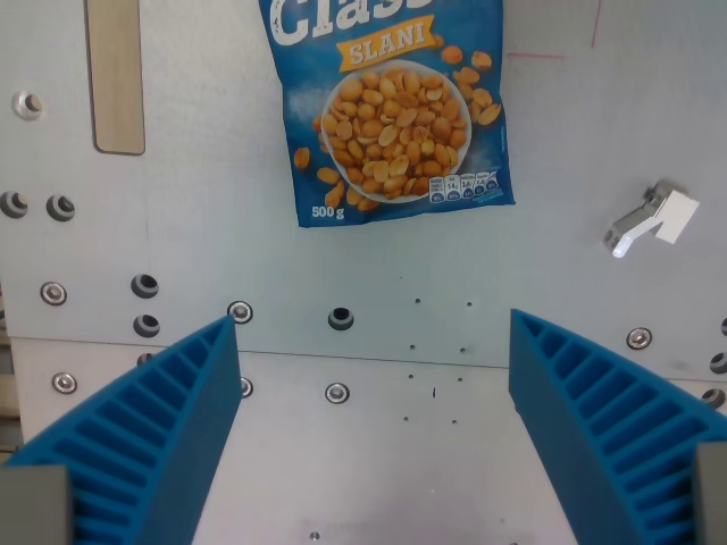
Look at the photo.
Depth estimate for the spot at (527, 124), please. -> Around 42.9 cm.
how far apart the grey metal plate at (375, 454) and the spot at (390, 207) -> Around 20.6 cm.
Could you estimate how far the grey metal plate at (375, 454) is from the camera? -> Around 52.5 cm.
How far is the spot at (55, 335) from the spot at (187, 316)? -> Around 9.4 cm.
